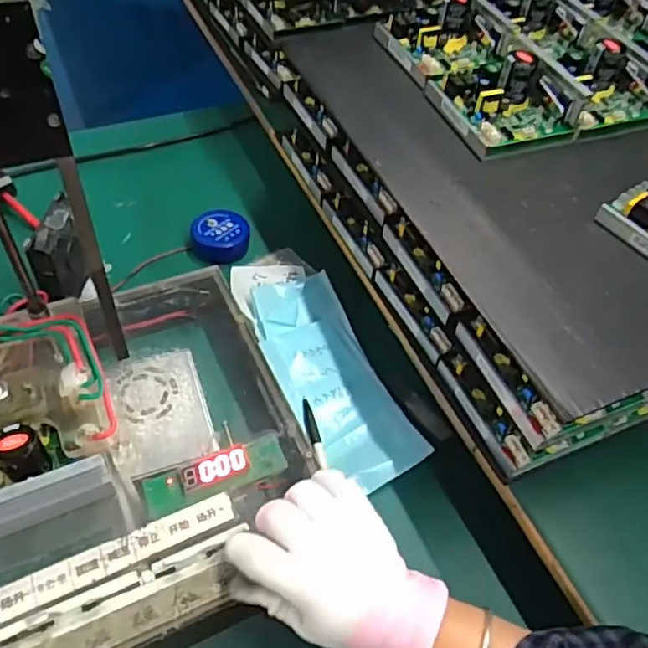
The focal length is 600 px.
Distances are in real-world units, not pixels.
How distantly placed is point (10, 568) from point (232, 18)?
2.375 feet

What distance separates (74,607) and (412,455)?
0.294 m

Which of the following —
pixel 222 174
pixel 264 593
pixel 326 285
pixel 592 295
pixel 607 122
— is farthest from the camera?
pixel 222 174

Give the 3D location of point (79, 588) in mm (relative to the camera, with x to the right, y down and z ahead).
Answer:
(-165, 178, 402)

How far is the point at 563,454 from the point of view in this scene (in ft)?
1.571

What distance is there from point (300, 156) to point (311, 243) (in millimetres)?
102

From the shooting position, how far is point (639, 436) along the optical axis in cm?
50.8

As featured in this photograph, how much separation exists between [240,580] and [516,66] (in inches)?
18.42

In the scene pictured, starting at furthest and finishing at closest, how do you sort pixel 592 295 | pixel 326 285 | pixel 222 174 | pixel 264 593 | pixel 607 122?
pixel 222 174 → pixel 326 285 → pixel 607 122 → pixel 592 295 → pixel 264 593

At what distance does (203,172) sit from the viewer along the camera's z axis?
2.587ft

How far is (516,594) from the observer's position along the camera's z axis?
0.489m

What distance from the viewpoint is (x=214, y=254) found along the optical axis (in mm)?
688

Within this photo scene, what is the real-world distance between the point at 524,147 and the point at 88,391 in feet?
1.353

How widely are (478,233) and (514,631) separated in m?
0.281

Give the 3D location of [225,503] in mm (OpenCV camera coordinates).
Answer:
(-74, 134, 446)

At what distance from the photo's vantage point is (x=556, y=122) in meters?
0.527

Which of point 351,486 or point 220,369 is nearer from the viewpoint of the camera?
point 351,486

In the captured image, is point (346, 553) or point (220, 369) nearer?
point (346, 553)

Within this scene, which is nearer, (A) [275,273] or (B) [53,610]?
(B) [53,610]

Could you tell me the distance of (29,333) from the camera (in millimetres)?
467

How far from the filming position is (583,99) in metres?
0.512

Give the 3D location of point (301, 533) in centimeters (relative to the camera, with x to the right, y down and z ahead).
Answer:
(-1.5, 13.7, 39.0)

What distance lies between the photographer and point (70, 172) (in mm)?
363
